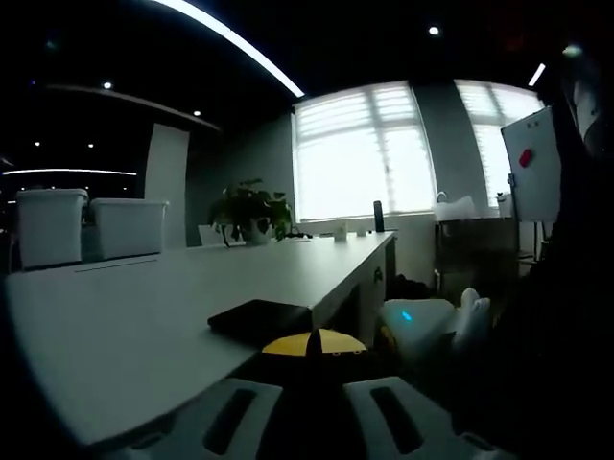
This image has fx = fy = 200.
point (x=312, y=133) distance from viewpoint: 251.6 cm
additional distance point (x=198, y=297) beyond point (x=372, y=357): 9.8 cm
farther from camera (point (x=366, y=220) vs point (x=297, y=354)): point (x=366, y=220)
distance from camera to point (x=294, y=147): 260.3 cm
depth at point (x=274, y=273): 27.3 cm
